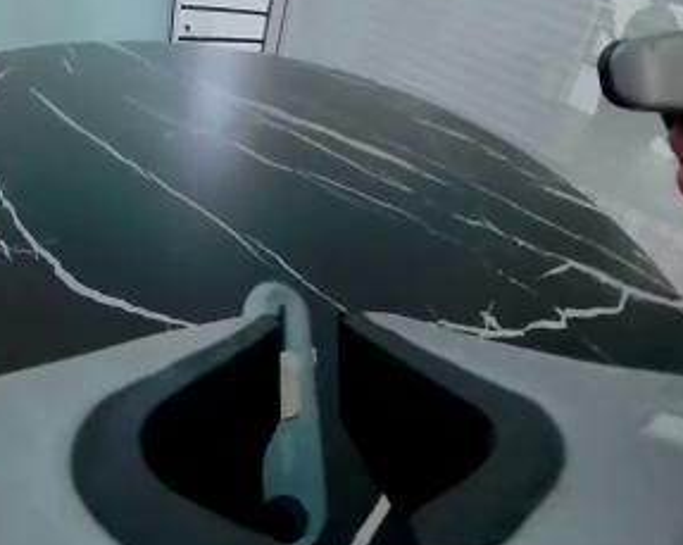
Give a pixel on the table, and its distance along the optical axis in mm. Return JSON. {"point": [29, 186], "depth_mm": 181}
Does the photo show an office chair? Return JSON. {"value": false}
